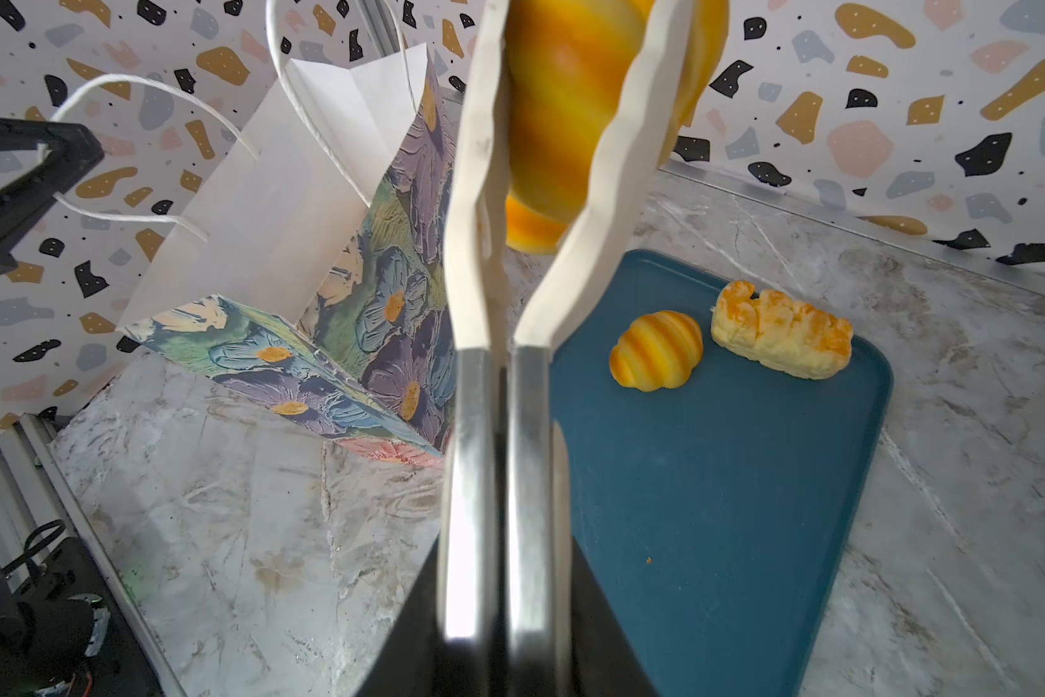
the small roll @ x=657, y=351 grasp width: 8.4 cm
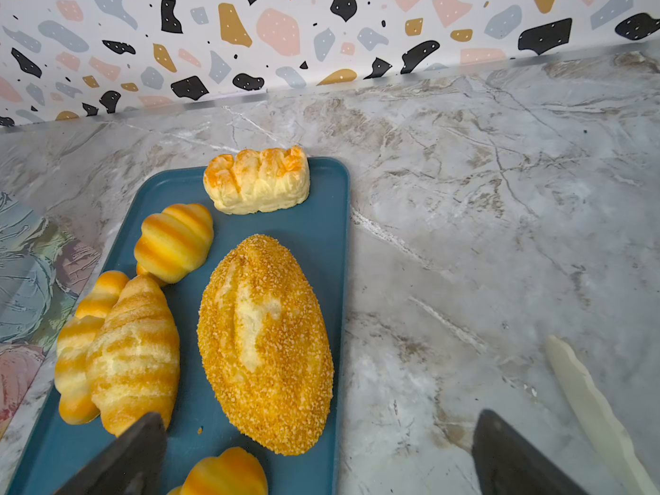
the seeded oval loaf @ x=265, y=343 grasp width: 9.4 cm
